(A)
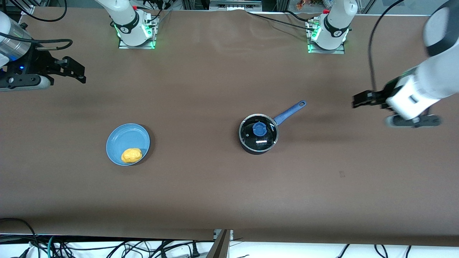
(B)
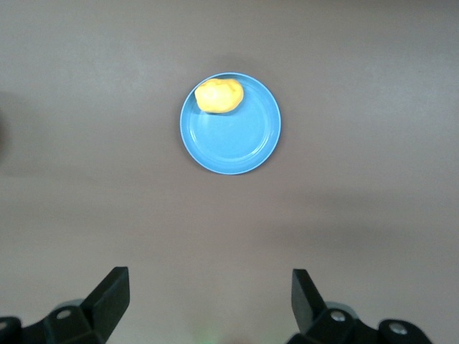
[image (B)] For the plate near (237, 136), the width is 201 millimeters.
